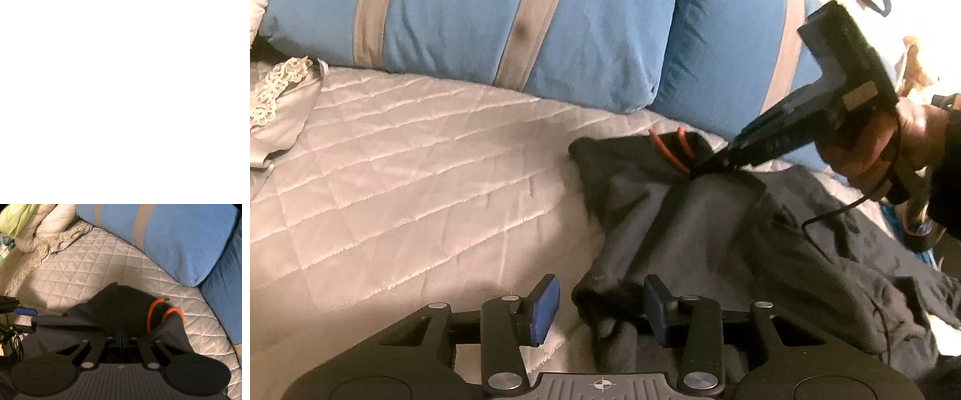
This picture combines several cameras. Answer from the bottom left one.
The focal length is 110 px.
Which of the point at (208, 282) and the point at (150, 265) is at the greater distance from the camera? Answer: the point at (150, 265)
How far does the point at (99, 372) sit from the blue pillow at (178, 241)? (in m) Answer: 0.245 m
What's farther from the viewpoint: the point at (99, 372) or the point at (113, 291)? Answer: the point at (113, 291)
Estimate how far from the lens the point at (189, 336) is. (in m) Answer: 0.186 m
